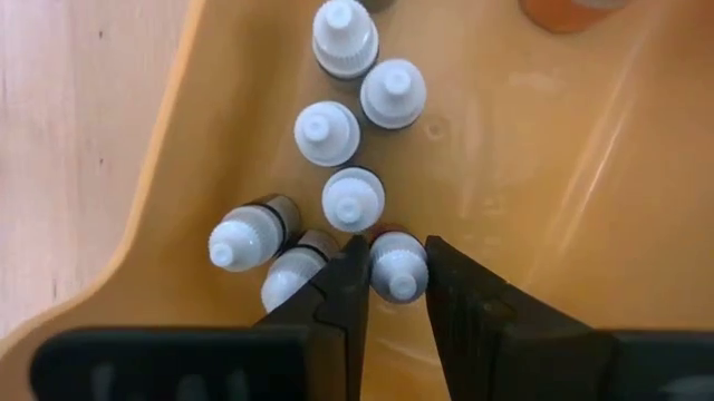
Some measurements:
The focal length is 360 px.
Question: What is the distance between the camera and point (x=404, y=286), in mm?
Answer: approx. 89 mm

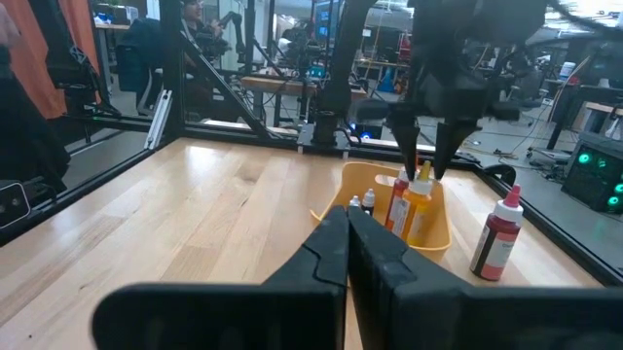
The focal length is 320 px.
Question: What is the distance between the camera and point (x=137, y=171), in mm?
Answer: approx. 560 mm

